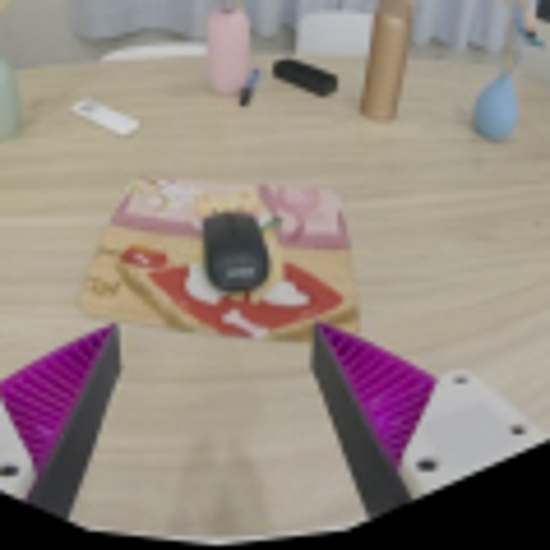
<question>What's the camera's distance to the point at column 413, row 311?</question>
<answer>0.380 m.</answer>
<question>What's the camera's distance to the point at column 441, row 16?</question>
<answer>1.146 m.</answer>
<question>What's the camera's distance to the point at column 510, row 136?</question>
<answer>0.651 m.</answer>
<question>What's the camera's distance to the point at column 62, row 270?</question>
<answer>0.364 m.</answer>
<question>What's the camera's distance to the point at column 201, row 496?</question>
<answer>0.253 m.</answer>
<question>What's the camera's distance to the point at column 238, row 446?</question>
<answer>0.283 m.</answer>
